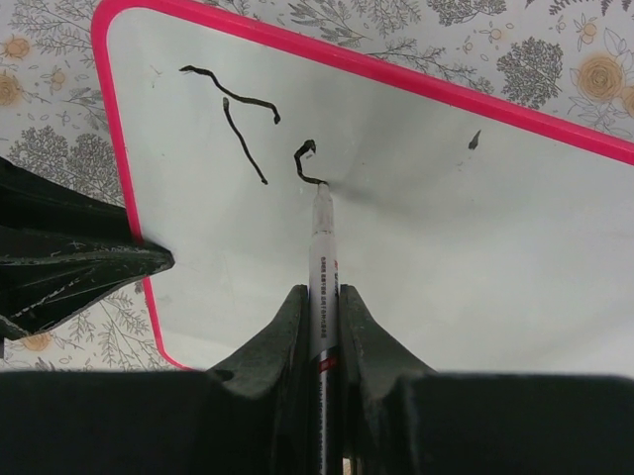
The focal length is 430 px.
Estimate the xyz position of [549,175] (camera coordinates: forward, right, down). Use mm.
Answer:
(150, 83, -22)

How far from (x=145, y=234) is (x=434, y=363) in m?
0.183

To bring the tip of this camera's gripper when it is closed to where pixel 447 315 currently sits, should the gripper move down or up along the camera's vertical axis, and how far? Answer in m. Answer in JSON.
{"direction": "down", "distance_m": 0.020}

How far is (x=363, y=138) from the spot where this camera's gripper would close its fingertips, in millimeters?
60

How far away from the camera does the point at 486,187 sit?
0.161 m

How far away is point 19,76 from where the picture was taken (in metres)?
0.383

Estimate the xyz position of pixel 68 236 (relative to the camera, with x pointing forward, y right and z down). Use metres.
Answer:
(0.206, -0.118, -0.001)

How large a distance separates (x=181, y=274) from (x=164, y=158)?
87 mm

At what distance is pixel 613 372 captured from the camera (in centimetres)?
22.4

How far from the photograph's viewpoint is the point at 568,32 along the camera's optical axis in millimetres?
364

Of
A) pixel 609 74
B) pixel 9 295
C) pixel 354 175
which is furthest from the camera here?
pixel 609 74

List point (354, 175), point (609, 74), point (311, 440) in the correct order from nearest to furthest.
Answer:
point (311, 440) < point (354, 175) < point (609, 74)

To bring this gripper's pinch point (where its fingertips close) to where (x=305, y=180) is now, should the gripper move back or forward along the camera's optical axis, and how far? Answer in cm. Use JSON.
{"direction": "forward", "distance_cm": 3.2}

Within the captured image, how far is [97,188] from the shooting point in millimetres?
382

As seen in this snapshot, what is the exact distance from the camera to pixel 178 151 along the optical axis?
0.188 meters

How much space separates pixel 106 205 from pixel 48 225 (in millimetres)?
29

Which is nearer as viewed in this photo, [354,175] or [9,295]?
[354,175]

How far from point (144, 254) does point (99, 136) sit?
206 millimetres

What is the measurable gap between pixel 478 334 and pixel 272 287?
115mm

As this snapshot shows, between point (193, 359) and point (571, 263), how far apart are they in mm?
275

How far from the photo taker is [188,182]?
0.654 feet

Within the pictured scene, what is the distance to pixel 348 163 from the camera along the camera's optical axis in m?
0.171

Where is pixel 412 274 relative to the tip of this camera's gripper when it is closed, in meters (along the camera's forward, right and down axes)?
(0.057, 0.043, -0.002)

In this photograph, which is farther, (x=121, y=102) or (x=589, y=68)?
(x=589, y=68)

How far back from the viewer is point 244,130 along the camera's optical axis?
0.172 metres

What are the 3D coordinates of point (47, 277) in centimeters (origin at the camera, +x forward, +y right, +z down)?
(21.1, -13.2, 2.0)
